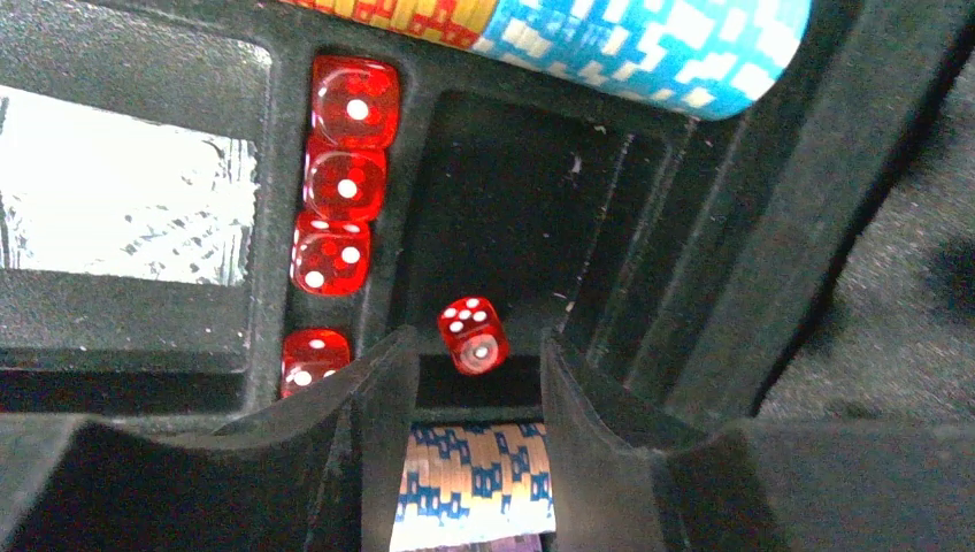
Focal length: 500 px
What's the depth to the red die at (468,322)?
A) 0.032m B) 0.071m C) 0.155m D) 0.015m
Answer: C
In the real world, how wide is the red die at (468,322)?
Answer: 0.018m
